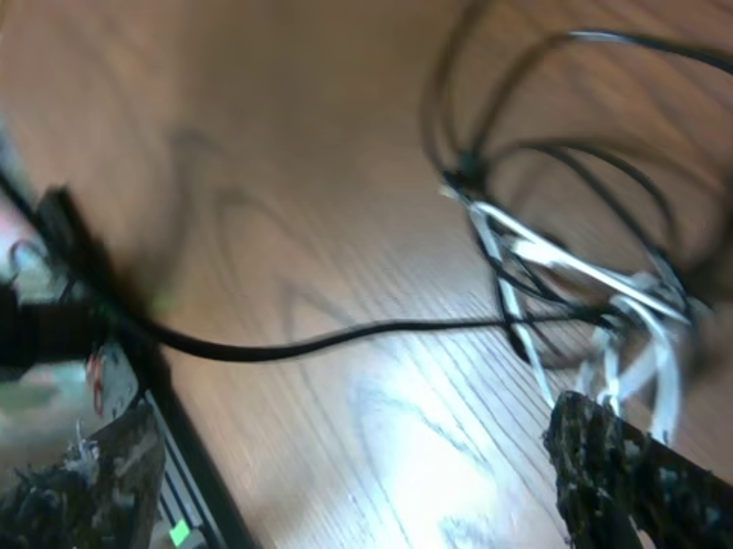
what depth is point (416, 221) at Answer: 31.2 cm
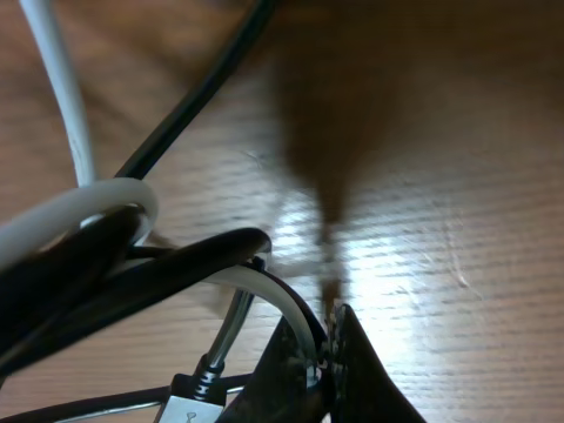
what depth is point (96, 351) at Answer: 15.6 cm
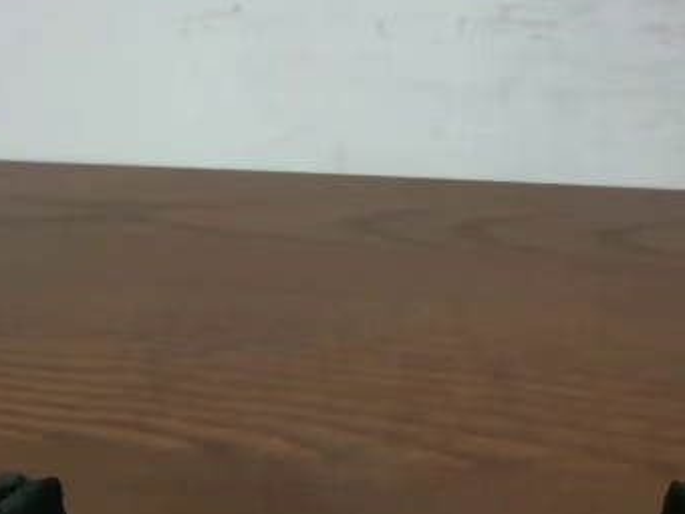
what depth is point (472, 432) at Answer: 33.1 cm
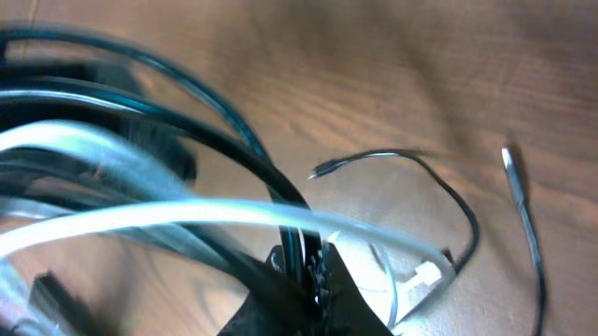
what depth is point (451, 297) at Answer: 24.3 cm
